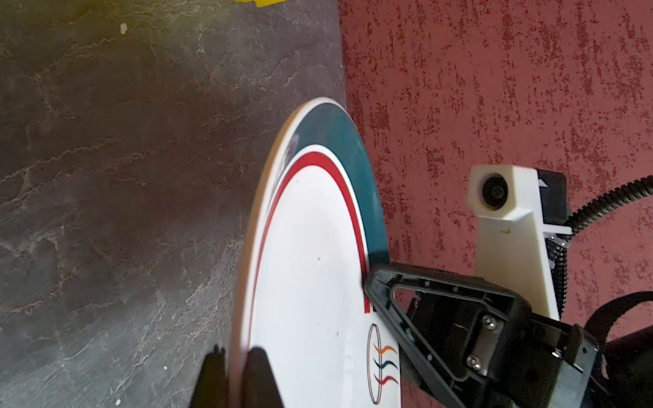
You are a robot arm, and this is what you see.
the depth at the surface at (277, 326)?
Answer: Approximately 13.7 cm.
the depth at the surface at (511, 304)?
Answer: Approximately 25.3 cm.
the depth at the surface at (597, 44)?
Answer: Approximately 60.7 cm.
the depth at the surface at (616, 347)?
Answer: Approximately 30.1 cm.
